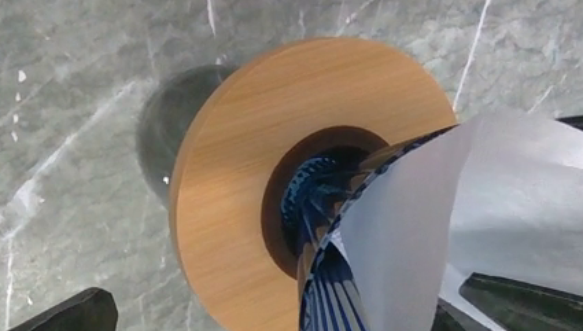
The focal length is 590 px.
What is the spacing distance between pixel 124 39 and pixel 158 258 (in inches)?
4.87

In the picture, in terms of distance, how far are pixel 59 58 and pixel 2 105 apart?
1.43 inches

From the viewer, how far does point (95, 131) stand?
315mm

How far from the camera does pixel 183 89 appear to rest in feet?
1.083

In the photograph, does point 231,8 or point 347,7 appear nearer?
point 231,8

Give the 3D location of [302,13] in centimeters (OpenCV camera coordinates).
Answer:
(0.6, -8.6, 35.2)

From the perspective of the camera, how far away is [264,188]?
0.205 meters

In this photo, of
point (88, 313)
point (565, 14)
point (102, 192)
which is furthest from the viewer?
point (565, 14)

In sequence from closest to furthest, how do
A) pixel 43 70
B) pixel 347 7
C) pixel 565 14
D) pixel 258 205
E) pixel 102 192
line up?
pixel 258 205, pixel 43 70, pixel 102 192, pixel 347 7, pixel 565 14

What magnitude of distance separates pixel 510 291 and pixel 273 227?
0.279 ft

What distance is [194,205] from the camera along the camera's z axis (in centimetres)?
19.5

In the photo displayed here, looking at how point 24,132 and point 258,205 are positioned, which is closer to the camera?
point 258,205

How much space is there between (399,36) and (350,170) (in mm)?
206

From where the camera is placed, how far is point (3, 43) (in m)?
0.288

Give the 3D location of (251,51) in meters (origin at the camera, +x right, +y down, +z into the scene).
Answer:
(-0.023, -0.063, 0.344)

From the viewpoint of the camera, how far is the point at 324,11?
1.172 feet

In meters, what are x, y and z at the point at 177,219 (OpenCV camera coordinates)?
(-0.037, 0.018, 0.194)

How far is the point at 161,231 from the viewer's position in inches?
13.46

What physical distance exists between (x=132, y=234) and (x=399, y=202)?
0.225 metres

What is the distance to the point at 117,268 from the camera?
1.101ft

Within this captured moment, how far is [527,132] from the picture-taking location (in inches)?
5.55
